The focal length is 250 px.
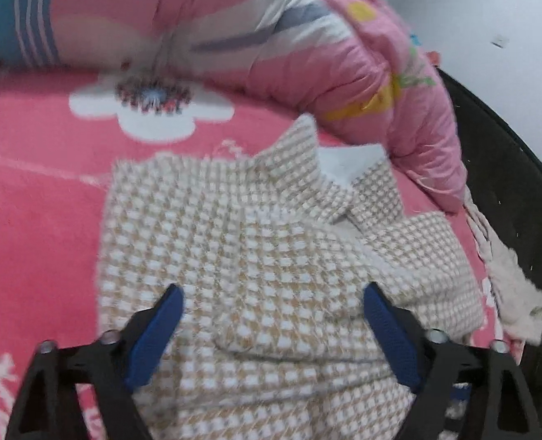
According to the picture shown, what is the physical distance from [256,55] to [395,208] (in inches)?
11.53

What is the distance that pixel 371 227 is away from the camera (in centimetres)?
31.3

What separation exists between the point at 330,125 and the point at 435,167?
30.6cm

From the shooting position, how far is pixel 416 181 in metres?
0.563

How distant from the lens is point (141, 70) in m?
0.294

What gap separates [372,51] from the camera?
0.350 meters

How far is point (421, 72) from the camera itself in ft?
1.207

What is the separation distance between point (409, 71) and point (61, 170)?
1.817 ft

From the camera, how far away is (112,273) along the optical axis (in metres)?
0.148

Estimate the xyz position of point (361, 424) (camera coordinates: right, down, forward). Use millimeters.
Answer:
(67, 152, 134)

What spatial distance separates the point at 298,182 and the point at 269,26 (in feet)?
0.760

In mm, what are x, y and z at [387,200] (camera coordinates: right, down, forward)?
(159, -27, 319)

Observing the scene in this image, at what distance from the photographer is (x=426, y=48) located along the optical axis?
4.152 ft

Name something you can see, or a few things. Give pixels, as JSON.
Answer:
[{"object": "checked coat", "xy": [255, 254]}]

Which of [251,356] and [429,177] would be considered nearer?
[251,356]

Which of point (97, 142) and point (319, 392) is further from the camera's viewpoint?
point (97, 142)

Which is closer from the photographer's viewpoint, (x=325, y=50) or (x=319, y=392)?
(x=319, y=392)

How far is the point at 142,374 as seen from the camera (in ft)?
0.199
